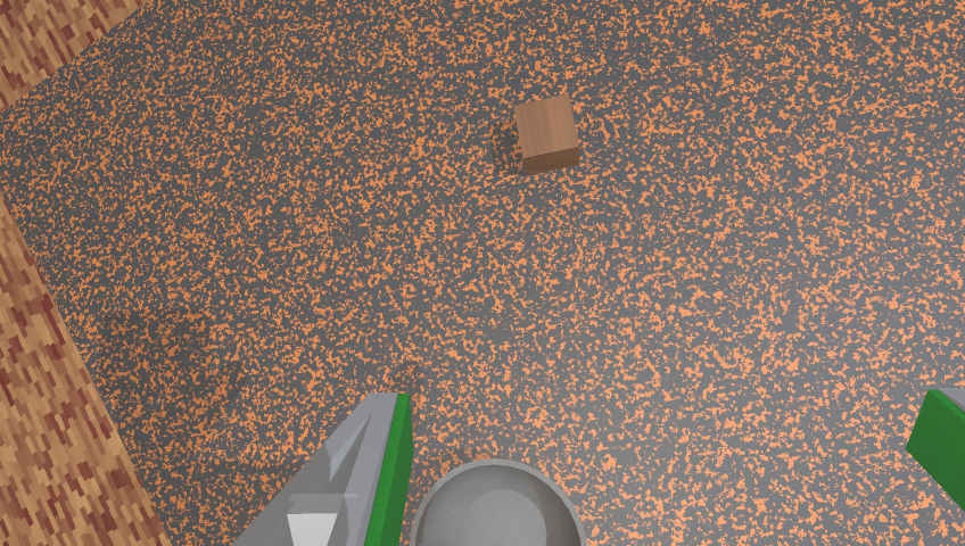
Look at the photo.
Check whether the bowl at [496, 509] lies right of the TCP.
nope
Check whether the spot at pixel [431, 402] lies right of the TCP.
nope
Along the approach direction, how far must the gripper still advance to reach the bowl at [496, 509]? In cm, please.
Approximately 15.5 centimetres.
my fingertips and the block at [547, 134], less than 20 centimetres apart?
nope
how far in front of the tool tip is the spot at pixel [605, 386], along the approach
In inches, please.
The spot at pixel [605, 386]: 7.3 inches.
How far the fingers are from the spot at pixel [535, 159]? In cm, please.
The fingertips are 23.8 centimetres from the spot at pixel [535, 159].
